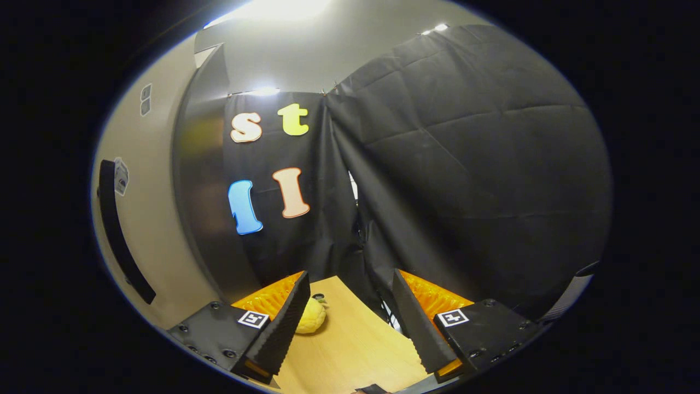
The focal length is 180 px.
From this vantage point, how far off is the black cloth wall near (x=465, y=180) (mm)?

Roughly 455 mm

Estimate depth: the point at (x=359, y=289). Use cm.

Roughly 99.6 cm

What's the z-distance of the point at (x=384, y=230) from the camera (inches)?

Roughly 31.7 in

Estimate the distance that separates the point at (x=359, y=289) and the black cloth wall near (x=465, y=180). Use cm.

Roughly 94.9 cm

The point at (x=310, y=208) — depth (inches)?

Roughly 40.1 in

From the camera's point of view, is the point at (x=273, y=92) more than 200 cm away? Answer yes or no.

No

